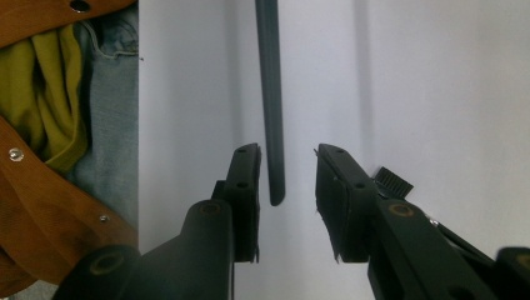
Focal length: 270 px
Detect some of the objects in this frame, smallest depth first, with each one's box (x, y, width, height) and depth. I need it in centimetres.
1. black brush: [374, 166, 40, 34], 17.0 cm
2. olive green shirt: [0, 25, 88, 149], 22.3 cm
3. brown suede jacket: [0, 0, 138, 298], 23.1 cm
4. blue denim jeans: [68, 4, 71, 224], 24.6 cm

